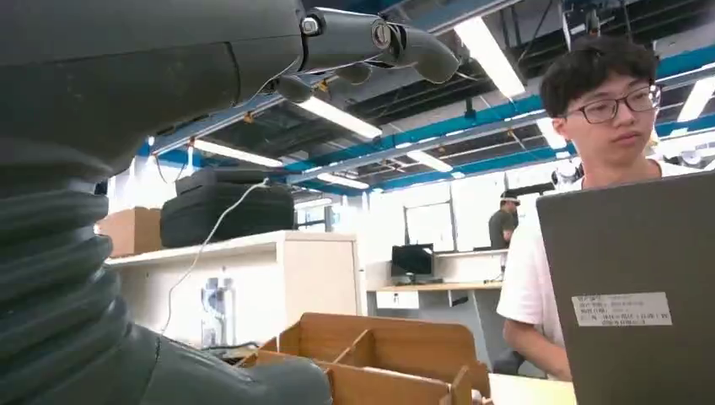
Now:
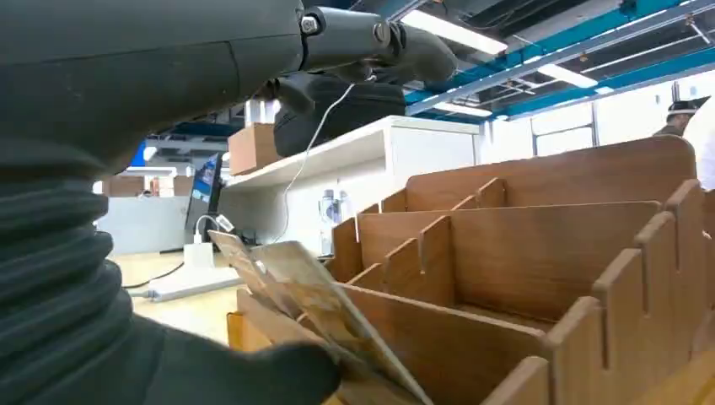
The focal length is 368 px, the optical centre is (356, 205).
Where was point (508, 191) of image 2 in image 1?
[376, 339]
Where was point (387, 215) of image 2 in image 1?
[286, 357]
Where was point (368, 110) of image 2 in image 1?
[261, 216]
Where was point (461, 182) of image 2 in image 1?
[342, 327]
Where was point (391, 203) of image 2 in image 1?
[287, 336]
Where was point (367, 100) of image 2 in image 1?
[261, 206]
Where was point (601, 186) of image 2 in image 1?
[430, 350]
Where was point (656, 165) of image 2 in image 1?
[456, 343]
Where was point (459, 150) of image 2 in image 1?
[341, 256]
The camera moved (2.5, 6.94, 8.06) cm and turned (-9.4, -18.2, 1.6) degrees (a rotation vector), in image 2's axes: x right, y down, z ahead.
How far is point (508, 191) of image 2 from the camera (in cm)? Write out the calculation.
In image 1: (376, 339)
Lens distortion: small
Corrected for the turn = (376, 339) rotated by (9.4, 18.2, -1.6) degrees = (499, 278)
Parallax in y = 278 - 191 = 87 px
Pixels from centre = 278 - 205 = 73 px
Depth = (focal length × move down - pixels from centre × move ahead) / parallax = (368 × 6.94 - 73 × 8.06) / 87 = (2553.92 - 588.38) / 87 = 1965.54 / 87 = 22.6 cm
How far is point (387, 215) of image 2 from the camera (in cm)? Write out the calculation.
In image 1: (286, 357)
Lens distortion: small
Corrected for the turn = (286, 357) rotated by (9.4, 18.2, -1.6) degrees = (408, 289)
Parallax in y = 289 - 215 = 74 px
Pixels from centre = 289 - 205 = 84 px
Depth = (focal length × move down - pixels from centre × move ahead) / parallax = (368 × 6.94 - 84 × 8.06) / 74 = (2553.92 - 677.04) / 74 = 1876.88 / 74 = 25.4 cm
